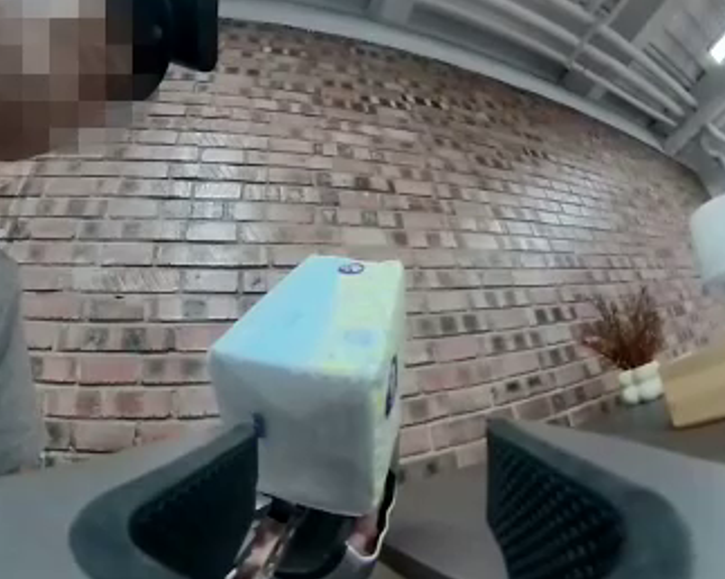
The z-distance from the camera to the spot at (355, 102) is 38.8 inches.
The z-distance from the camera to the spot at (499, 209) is 38.6 inches.
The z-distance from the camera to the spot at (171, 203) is 25.2 inches.
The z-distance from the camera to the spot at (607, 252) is 43.6 inches.
